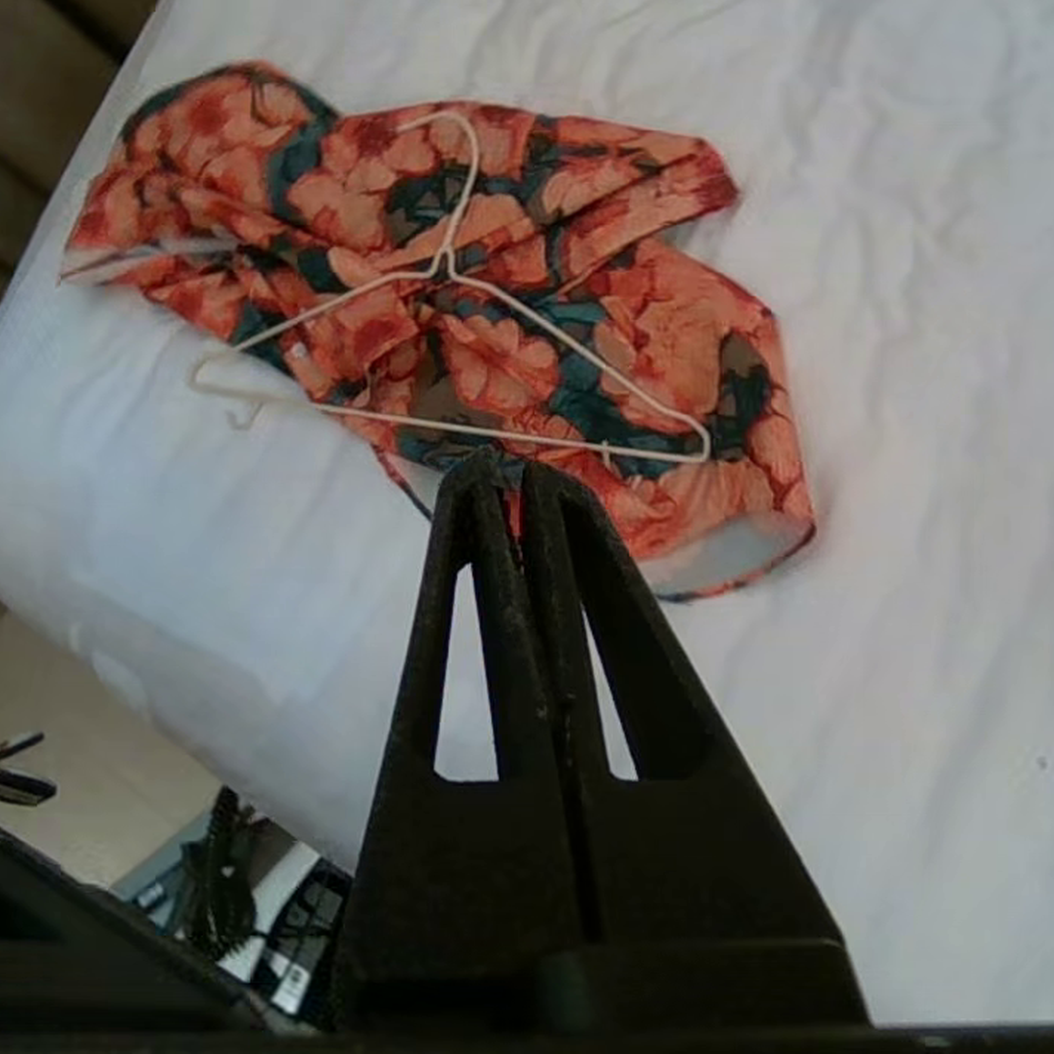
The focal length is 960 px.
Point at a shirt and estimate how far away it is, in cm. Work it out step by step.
Position in the image: (677, 330)
Edges: (405, 490), (535, 112)
Span in pixels = sqrt((535 - 405)**2 + (490 - 112)**2) = 400 px
Actual span ~ 27.5 cm
Depth = focal length * actual span / span in pixels = 960 * 27.5 / 400 = 66.0 cm
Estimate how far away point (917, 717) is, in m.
0.54
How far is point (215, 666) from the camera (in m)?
0.72
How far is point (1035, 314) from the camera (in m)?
0.56
